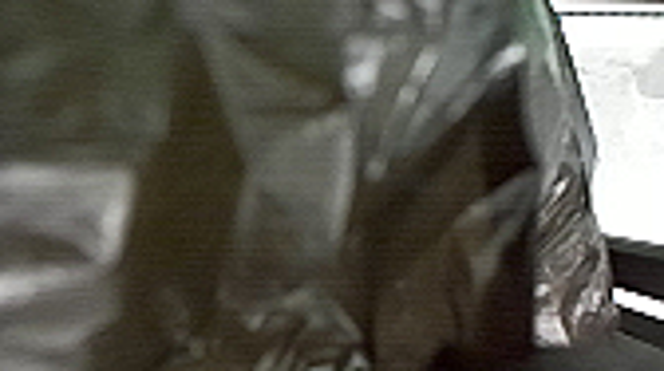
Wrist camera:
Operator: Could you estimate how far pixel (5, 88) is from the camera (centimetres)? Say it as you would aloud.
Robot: Nine centimetres
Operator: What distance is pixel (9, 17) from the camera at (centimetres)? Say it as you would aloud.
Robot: Eight centimetres
